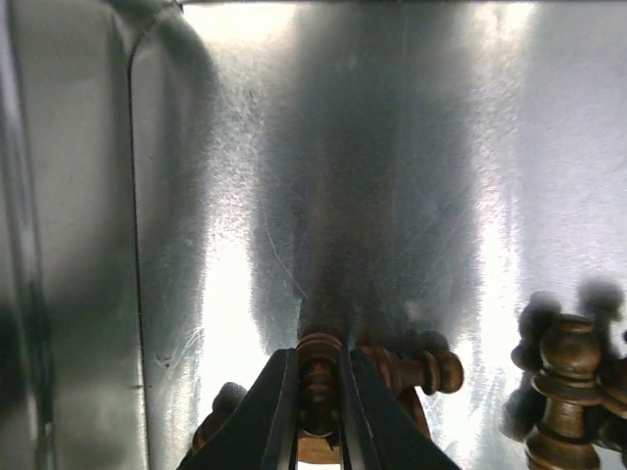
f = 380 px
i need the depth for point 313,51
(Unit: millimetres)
approx. 99 mm

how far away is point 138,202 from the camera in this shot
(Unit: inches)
approx. 4.3 in

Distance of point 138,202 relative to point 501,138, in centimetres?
approx. 10.0 cm

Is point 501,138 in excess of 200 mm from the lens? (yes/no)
no

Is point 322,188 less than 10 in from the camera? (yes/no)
yes

